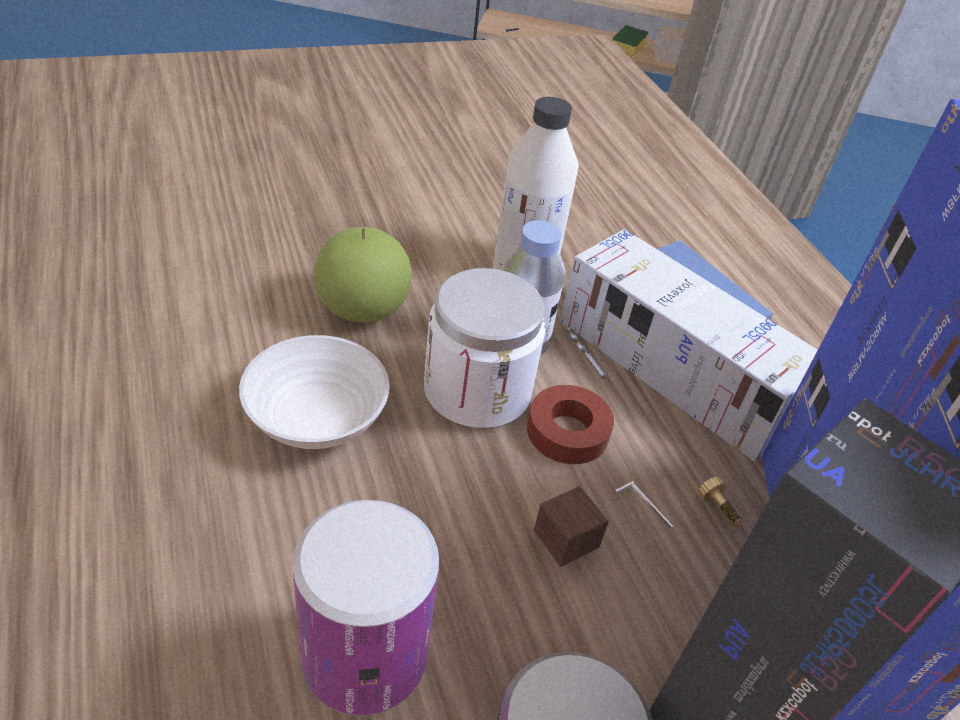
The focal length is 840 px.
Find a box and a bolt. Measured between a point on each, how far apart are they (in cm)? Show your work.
Box: pixel (686, 339), depth ≈ 64.3 cm
Bolt: pixel (715, 494), depth ≈ 60.6 cm
Offset in the image plane ≈ 11.3 cm
Depth offset = 64.3 − 60.6 = 3.7 cm
Distance = √(offset in the image plane² + depth offset²) = √(11.3² + 3.7²) = 11.9 cm
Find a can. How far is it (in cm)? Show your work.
Position in the image: (364, 604)
Edges: (296, 608), (433, 608)
Apparent span = 433 − 296 = 137 px
Actual span ≈ 6.9 cm
Distance = focal length × actual span ÷ apparent span = 840 × 6.9 ÷ 137 = 42.3 cm
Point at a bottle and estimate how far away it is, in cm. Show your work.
Position in the image: (538, 177)
Edges: (505, 180), (573, 190)
Apparent span = √((573 − 505)² + (190 − 180)²) = 69 px
Actual span ≈ 5.8 cm
Distance = focal length × actual span ÷ apparent span = 840 × 5.8 ÷ 69 = 70.6 cm
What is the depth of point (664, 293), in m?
0.669
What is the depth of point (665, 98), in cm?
107.7
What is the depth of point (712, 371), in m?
0.638
